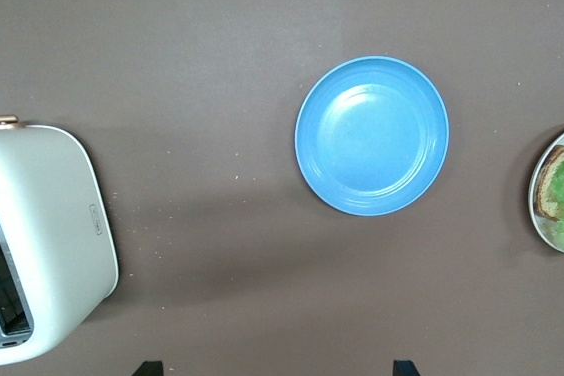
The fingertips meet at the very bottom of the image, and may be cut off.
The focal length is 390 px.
The toaster: lateral and vertical shift needed to align the TCP? Use a full sentence.
Along its own axes, the gripper should go toward the toaster by 23.3 cm to the left and 1.3 cm up.
need to line up on the blue plate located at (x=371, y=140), how much each way
Use a full sentence.
The gripper is lined up with the blue plate once it moves 9.7 cm to the right and 13.8 cm up.
Teleop check — nudging the hand 60 cm forward, would it still be short of the blue plate? Return a boolean.
false
What is the forward (approach-axis) distance from the jaw tips to the toaster? Use a full sentence.
The toaster lies ahead of the gripper tips, along the gripper axis, by 20.2 cm.
